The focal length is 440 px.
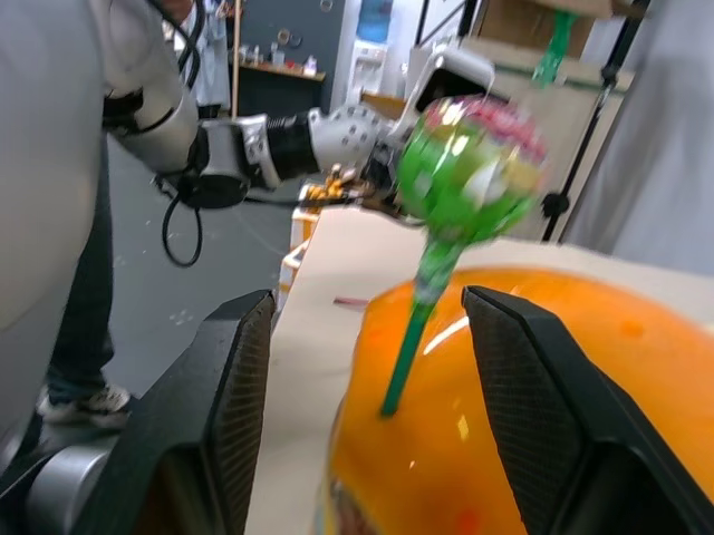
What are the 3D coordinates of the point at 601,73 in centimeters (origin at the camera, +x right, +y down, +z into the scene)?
(52.9, -40.7, 90.6)

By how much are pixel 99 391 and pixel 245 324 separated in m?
1.137

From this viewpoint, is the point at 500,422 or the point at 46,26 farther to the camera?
the point at 46,26

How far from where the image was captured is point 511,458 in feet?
0.253

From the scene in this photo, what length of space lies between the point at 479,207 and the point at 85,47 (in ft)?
0.731

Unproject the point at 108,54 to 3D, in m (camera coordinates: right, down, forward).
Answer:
(-0.134, -0.118, 0.240)

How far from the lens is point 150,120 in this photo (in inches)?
11.61

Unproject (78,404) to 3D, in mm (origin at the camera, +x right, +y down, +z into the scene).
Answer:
(-627, 318, 1002)

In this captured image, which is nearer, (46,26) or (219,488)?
(219,488)

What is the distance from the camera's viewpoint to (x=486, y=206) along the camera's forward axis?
114 mm

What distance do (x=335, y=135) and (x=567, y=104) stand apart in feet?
2.602

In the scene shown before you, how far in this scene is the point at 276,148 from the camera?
0.371m

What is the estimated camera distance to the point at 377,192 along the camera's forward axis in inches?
14.83

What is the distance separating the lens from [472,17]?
95.5cm

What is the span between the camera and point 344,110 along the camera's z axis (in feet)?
1.225

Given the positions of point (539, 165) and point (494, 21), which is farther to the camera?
point (494, 21)

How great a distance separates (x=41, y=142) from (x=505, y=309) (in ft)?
0.738

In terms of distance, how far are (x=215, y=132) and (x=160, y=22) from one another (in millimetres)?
104

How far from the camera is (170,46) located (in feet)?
0.916

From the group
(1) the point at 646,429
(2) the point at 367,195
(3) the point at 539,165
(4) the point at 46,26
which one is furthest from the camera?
(2) the point at 367,195

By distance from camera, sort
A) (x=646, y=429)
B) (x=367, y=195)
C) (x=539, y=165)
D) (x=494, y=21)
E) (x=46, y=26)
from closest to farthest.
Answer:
1. (x=646, y=429)
2. (x=539, y=165)
3. (x=46, y=26)
4. (x=367, y=195)
5. (x=494, y=21)

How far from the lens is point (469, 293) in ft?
0.341
